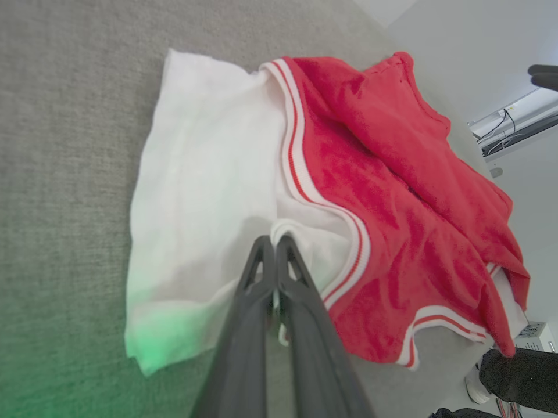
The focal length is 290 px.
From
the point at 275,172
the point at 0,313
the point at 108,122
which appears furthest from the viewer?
the point at 275,172

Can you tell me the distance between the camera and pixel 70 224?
8.3 cm

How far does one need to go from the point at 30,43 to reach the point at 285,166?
0.345ft

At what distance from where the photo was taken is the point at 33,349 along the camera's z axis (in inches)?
2.83

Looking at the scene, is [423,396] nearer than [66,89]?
No

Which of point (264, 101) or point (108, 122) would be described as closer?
point (108, 122)

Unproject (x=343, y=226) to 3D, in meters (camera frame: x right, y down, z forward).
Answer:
(0.030, 0.008, 0.134)

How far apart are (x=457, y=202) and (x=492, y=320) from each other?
0.104 meters

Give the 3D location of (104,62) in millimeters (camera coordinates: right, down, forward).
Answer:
(-66, -55, 103)

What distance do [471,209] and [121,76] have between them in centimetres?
27.7

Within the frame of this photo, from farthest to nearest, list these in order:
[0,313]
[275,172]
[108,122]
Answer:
1. [275,172]
2. [108,122]
3. [0,313]

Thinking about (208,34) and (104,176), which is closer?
(104,176)

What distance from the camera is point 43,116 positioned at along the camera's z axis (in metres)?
0.085

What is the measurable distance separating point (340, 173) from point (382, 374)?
0.114 meters

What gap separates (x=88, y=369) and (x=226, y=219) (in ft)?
0.205

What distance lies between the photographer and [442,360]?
0.667ft

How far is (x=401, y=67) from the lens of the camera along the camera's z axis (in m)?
0.294

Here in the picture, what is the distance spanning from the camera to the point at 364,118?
167 mm

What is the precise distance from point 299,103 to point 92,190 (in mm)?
102

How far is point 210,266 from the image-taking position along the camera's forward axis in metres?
0.103

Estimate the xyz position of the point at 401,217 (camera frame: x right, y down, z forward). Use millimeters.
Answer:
(76, 5, 177)

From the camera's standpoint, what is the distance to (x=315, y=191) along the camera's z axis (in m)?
0.143

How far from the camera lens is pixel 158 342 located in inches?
3.47
